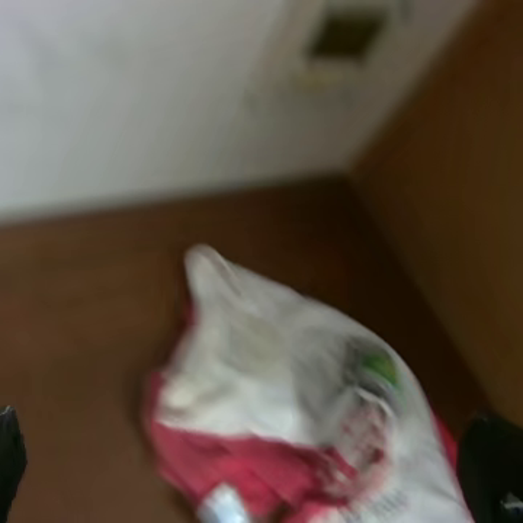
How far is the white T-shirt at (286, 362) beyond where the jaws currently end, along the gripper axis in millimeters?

277mm

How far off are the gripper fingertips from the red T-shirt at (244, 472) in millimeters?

317mm

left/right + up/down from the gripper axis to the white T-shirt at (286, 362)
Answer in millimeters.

40mm to the right / 189mm down

